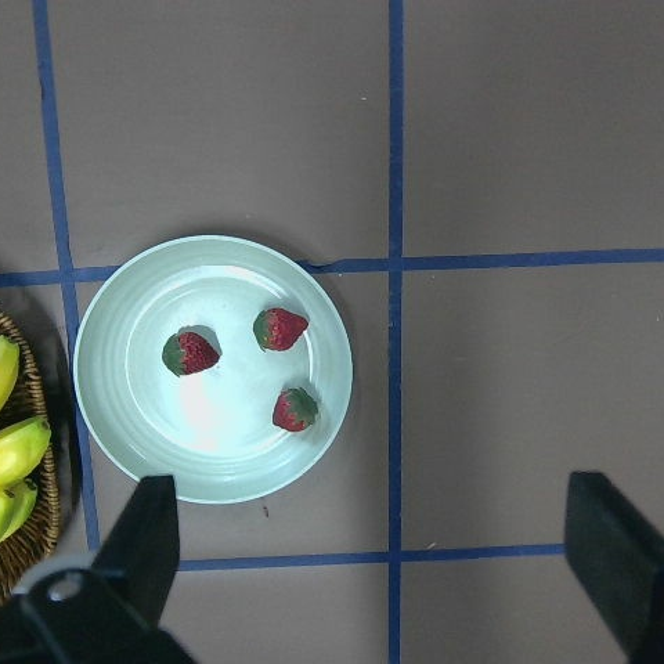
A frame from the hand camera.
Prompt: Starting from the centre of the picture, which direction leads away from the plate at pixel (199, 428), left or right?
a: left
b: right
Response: b

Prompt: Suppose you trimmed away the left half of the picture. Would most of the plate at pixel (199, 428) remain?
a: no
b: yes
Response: a

